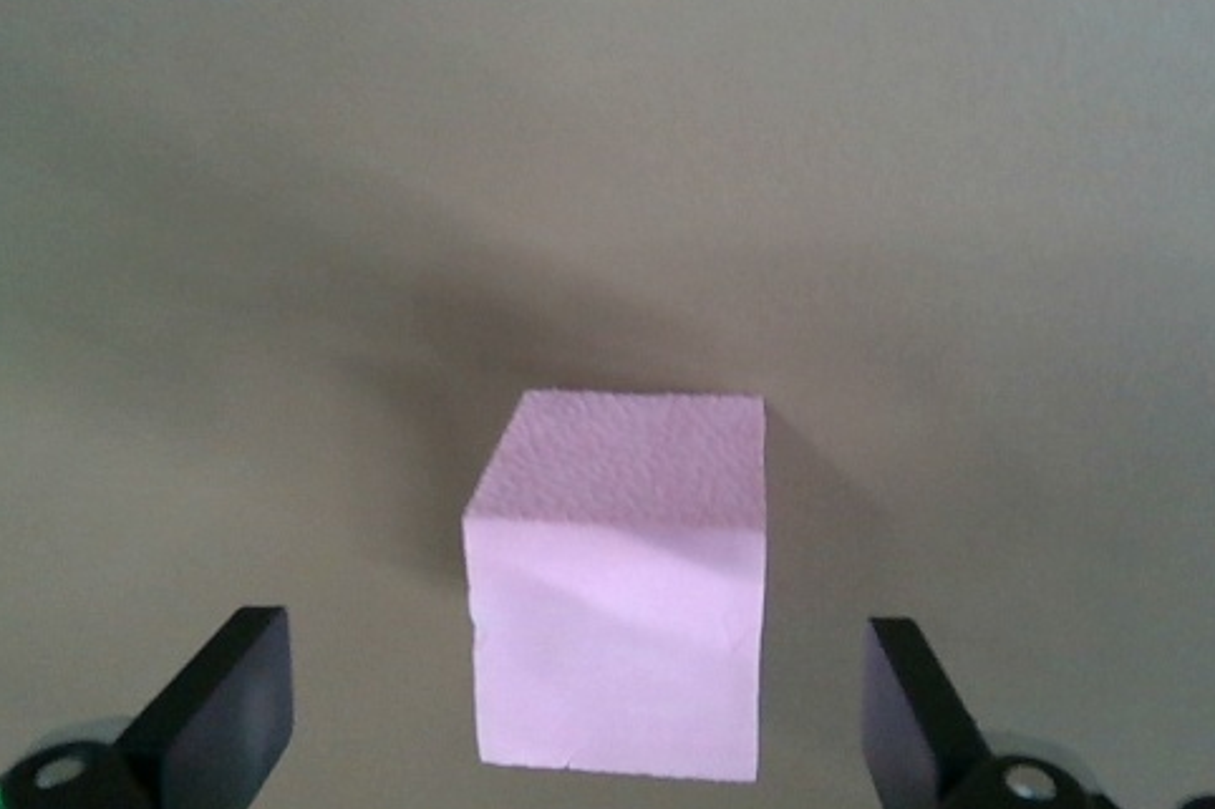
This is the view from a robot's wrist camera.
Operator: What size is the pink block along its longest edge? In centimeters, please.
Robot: The longest side of the pink block is approximately 8.1 centimeters.
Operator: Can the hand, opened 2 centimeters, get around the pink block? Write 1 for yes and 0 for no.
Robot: 0
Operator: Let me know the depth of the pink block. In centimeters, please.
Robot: The pink block has a depth from the camera of 18.9 centimeters.
